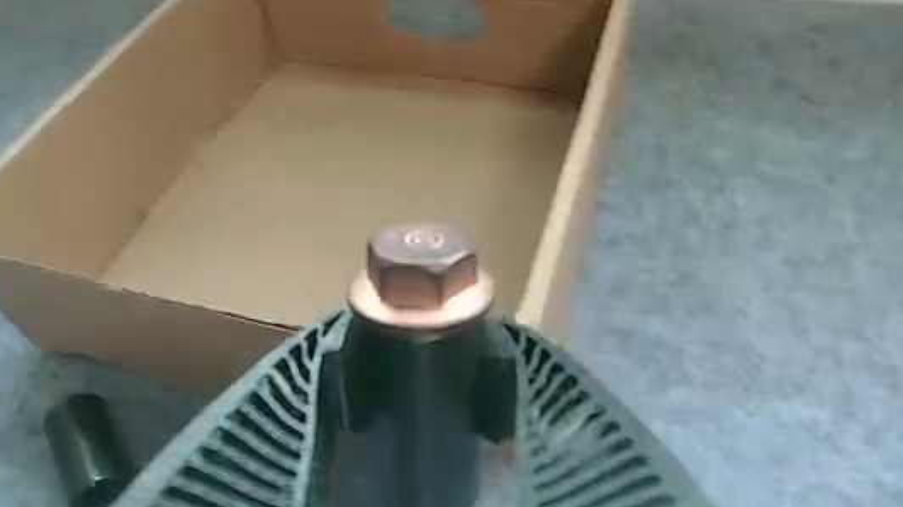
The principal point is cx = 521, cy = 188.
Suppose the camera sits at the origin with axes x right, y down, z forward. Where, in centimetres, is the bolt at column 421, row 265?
(-1.3, 1.1, 10.6)
